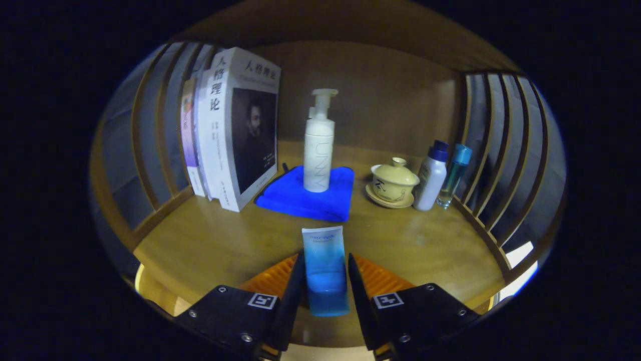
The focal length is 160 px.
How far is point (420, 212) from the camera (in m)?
0.245
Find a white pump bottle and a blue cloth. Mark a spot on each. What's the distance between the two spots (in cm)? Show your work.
White pump bottle: pixel (319, 129), depth ≈ 20.8 cm
Blue cloth: pixel (286, 198), depth ≈ 22.6 cm
Gap in the image plane ≈ 11.7 cm
Depth gap = 22.6 - 20.8 = 1.8 cm
Distance = sqrt(gap in the image plane^2 + depth gap^2) = sqrt(11.7^2 + 1.8^2) = 11.8 cm
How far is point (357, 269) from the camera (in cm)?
11.4
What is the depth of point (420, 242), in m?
0.182
